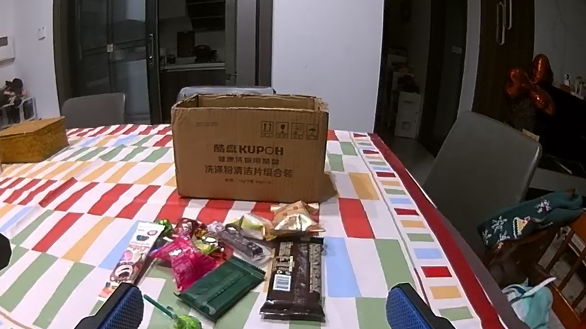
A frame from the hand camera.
If this photo were rotated 90 degrees clockwise, would the magenta pouch end up nearer the bottom or top?
top
If the robot shifts sideways to the camera's right, does it go away from or toward the magenta pouch?
away from
